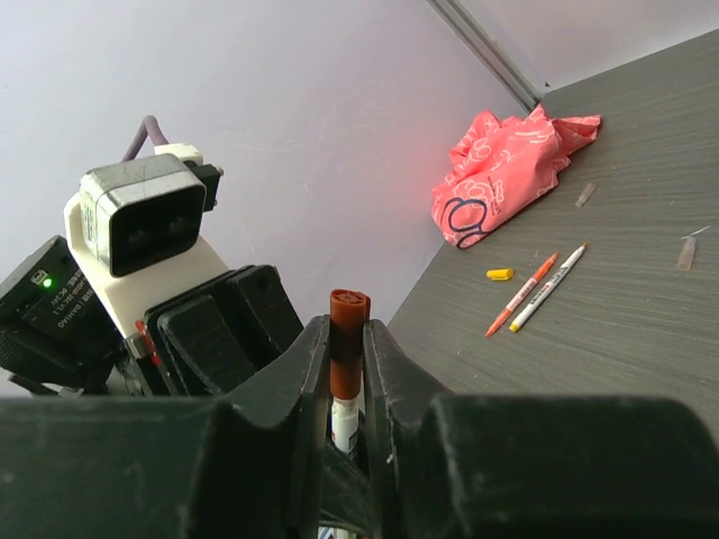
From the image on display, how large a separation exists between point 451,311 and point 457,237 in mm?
129

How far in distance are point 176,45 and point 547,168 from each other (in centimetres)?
59.3

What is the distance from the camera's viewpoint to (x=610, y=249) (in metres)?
0.482

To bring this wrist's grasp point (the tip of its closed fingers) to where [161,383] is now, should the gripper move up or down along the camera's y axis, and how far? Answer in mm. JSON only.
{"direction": "down", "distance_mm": 30}

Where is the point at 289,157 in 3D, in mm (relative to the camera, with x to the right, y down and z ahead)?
(-111, -202, 763)

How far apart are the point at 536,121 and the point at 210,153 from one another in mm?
521

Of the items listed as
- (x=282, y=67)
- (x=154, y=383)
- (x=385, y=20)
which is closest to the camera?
(x=154, y=383)

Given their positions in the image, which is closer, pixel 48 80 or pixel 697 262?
pixel 697 262

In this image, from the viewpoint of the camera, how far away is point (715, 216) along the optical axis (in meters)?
0.407

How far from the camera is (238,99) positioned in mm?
725

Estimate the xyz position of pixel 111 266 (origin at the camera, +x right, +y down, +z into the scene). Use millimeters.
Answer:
(-98, -3, 178)

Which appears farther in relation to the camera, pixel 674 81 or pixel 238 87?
pixel 238 87

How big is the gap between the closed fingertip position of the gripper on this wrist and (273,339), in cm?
5.7

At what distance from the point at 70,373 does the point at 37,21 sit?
63.9 centimetres

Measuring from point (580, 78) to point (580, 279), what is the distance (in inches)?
19.53

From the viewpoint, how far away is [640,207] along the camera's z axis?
19.06 inches

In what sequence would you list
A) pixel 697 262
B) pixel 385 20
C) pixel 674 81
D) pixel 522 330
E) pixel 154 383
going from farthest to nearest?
pixel 385 20
pixel 674 81
pixel 522 330
pixel 697 262
pixel 154 383

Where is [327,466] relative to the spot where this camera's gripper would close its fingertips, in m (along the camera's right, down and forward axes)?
(-0.008, 0.054, 0.015)

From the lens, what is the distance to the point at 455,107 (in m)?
0.858

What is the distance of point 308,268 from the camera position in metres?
0.794

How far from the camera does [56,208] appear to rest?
65.5 centimetres

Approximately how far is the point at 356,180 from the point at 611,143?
40.6 cm

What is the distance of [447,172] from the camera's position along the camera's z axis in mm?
867

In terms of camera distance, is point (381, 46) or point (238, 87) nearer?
point (238, 87)

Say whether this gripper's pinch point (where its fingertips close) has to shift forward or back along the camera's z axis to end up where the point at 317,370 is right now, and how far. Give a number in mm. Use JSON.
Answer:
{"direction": "back", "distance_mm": 52}

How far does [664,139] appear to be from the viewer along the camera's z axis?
1.705 feet

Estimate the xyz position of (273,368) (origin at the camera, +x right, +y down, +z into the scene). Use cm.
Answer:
(-1.8, 2.1, 9.7)
